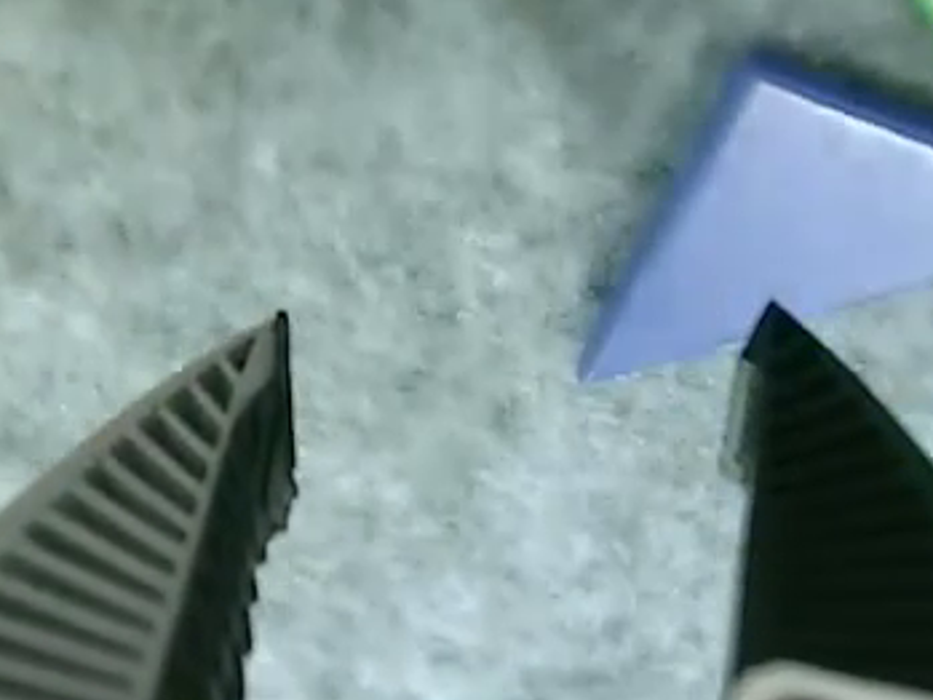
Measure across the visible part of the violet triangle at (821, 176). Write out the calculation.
True span ≈ 3.7 cm
Edge pixels: (781, 48), (860, 298)
Span in the image = √((860 - 781)² + (298 - 48)²) = 262 px
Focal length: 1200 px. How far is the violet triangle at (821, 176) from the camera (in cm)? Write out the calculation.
Distance from the camera = focal length × true span / span in the image = 1200 × 3.7 / 262 = 16.9 cm
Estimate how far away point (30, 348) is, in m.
0.189
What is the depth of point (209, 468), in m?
0.103
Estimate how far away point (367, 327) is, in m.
0.180
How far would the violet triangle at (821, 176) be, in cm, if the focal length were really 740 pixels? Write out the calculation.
Distance from the camera = focal length × true span / span in the image = 740 × 3.7 / 262 = 10.5 cm
